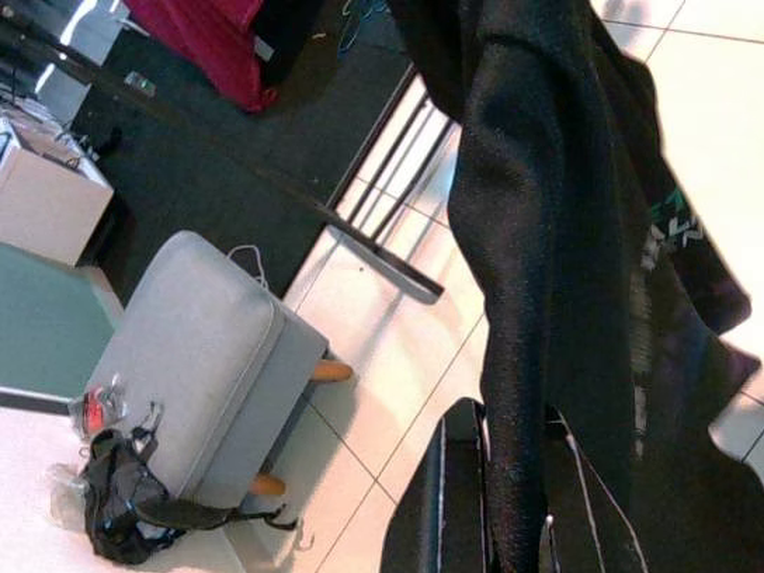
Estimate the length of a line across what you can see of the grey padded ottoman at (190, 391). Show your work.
Real size: about 40.5 cm
Endpoints: (150, 465), (253, 279)
Apparent size = sqrt((253 - 150)^2 + (465 - 279)^2) = 213 px
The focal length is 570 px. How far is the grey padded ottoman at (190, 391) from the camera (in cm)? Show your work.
Depth = focal length * real size / apparent size = 570 * 40.5 / 213 = 108.4 cm
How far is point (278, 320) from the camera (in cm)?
108.8
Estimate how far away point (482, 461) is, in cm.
8.4
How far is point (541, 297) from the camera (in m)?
0.089
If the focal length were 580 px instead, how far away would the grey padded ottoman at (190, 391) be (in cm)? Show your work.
Depth = focal length * real size / apparent size = 580 * 40.5 / 213 = 110.3 cm
